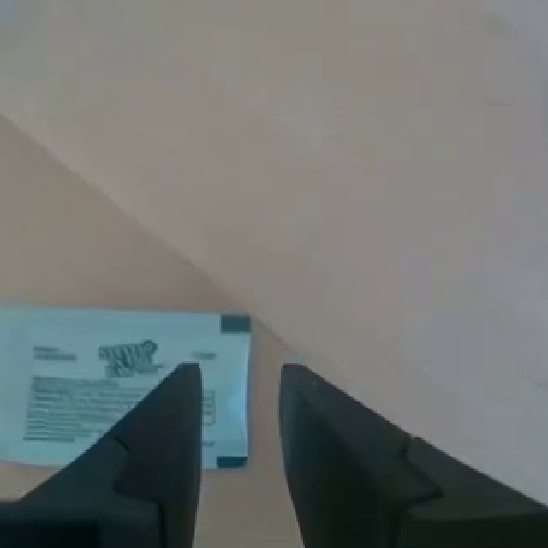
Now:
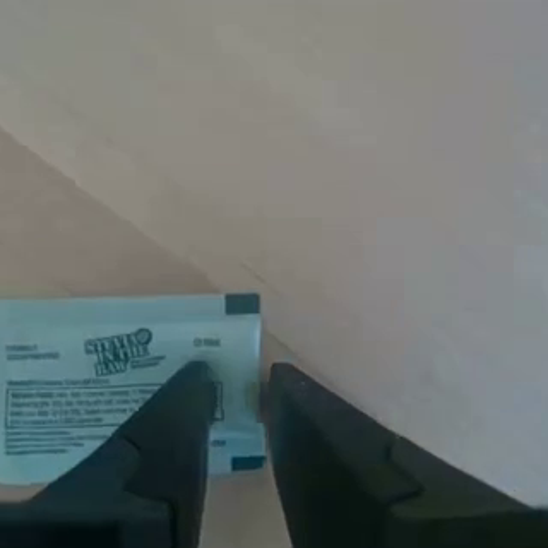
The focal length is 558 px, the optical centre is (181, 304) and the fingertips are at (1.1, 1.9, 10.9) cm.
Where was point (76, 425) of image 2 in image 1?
[86, 419]
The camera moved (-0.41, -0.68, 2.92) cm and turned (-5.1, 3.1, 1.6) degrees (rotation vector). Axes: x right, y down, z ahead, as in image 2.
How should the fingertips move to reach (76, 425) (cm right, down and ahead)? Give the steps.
In image 1: (86, 419)
Lens distortion: small
With the camera's turn undone = (86, 419) rotated by (5.1, -3.1, -1.6) degrees = (59, 372)
Disparity in y = 372 − 425 = -53 px
Pixels from centre = 372 − 304 = 68 px
Depth = (focal length × move down − pixels from centre × move ahead) / disparity = (558 × (-0.68) − 68 × 2.92) / (-53) = (-379.44 − 198.56) / (-53) = -578 / (-53) = 10.9 cm
Right of the camera = (x − centre x) × depth / focal length = (76 − 181) × 10.9 / 558 = -2.1 cm
Down from the camera = (y − centre y) × depth / focal length = (425 − 304) × 10.9 / 558 = 2.4 cm
From the fingertips = (right, down, depth) − fingertips = (-2.1, 2.4, 10.9) − (1.1, 1.9, 10.9) = (-3.2, 0.5, 0.0) cm
Between the fingers? maybe
